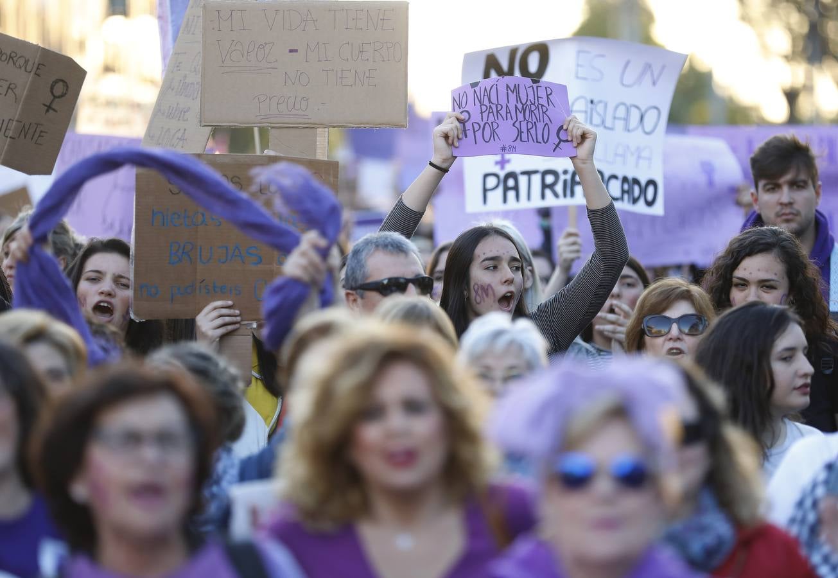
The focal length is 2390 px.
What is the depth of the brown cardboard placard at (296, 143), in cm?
995.3
